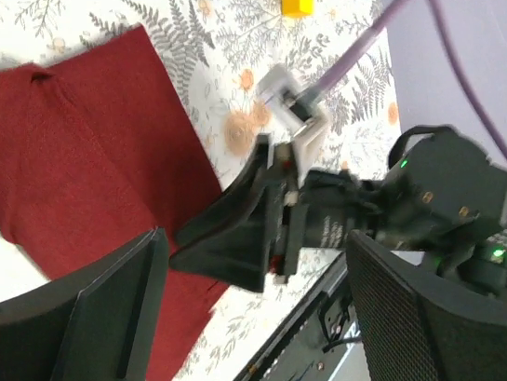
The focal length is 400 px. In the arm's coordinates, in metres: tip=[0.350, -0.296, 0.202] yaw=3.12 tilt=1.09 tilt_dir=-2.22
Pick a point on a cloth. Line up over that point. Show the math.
Cloth: pixel (70, 163)
Where the gripper would land: (55, 199)
Error right in the image: about 0.009 m
Error up in the image: about 0.024 m
Image right, in the arm's axes = (cos(yaw), sin(yaw)) = (cos(3.12), sin(3.12)) = (-1.000, 0.022)
Image up, in the arm's axes = (-sin(yaw), cos(yaw)) = (-0.022, -1.000)
Move = error right * image right + error up * image up = 0.009 * (-1.000, 0.022) + 0.024 * (-0.022, -1.000) = (-0.010, -0.024) m
Target = tip + move = (0.350, -0.296) + (-0.010, -0.024) = (0.340, -0.320) m
Distance to move = sqrt((-0.010)^2 + (-0.024)^2) = 0.026 m
Lined up to begin with (within 0.02 m)? 0.026 >= 0.02, so no
